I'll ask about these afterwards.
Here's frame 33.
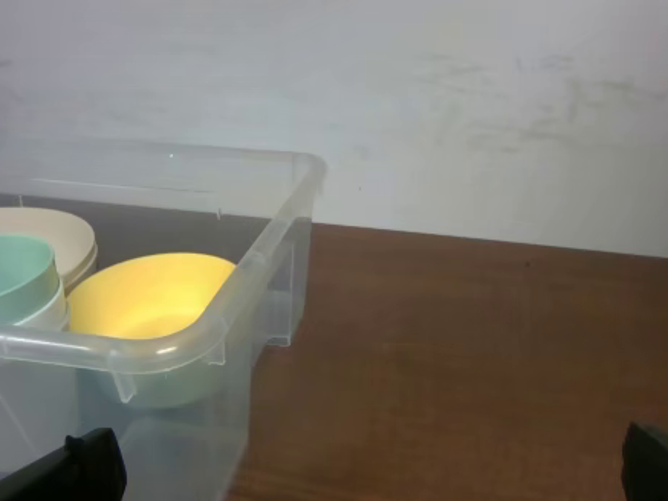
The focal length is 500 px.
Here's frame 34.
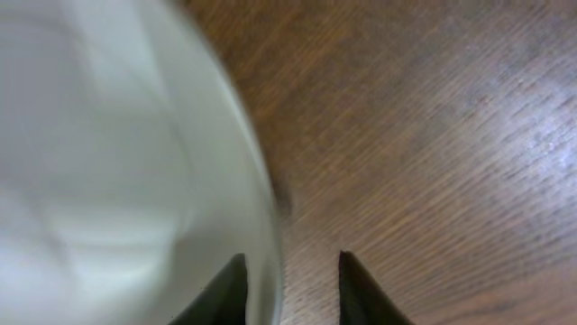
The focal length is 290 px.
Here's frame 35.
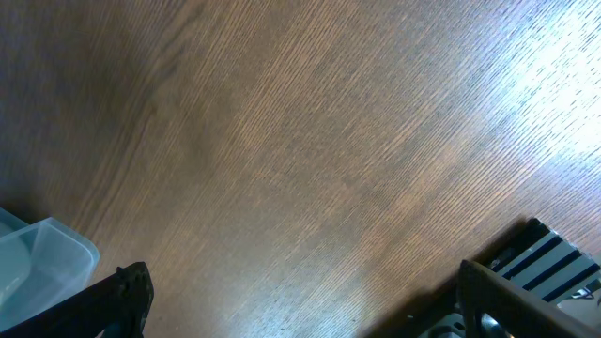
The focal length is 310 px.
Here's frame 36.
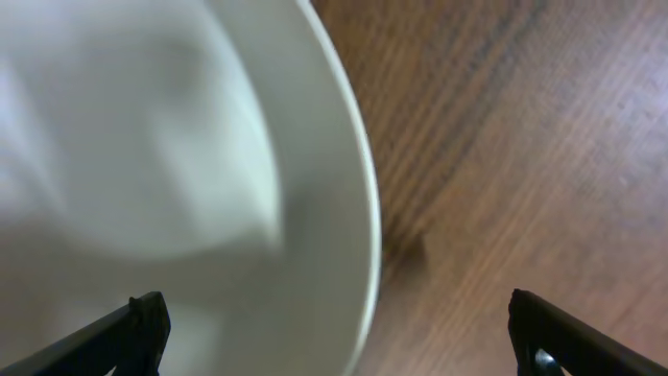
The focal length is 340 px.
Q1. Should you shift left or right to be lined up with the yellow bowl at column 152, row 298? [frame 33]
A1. left

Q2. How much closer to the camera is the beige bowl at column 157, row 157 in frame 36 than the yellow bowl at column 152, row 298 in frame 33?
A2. 24.3 centimeters

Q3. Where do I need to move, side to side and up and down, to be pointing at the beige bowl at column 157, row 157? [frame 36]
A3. 7.2 centimeters left; 2.4 centimeters up

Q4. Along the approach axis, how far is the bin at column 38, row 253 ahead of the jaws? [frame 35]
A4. 20.2 centimeters

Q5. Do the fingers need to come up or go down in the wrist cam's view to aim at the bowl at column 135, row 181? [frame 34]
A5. up

